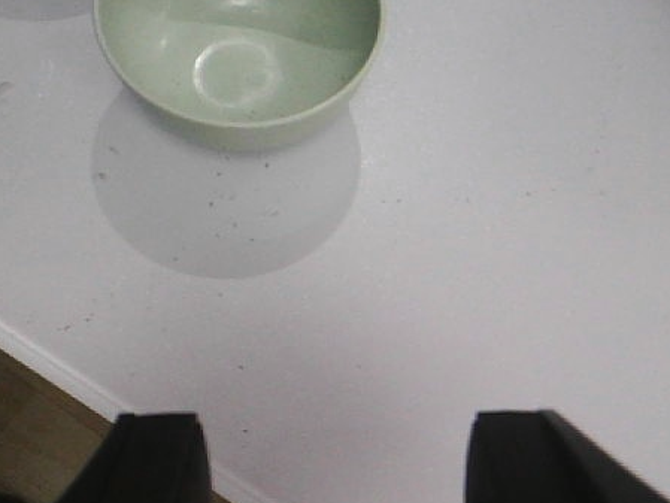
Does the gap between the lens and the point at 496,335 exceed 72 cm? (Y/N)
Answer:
N
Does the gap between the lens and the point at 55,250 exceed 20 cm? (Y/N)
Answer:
Y
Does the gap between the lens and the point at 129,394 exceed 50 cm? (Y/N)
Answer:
N
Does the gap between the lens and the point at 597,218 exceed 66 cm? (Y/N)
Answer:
N
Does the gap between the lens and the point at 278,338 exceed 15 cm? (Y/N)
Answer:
Y
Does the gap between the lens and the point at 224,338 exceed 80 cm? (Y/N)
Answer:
N
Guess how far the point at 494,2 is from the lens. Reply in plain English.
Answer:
43.6 cm or so.
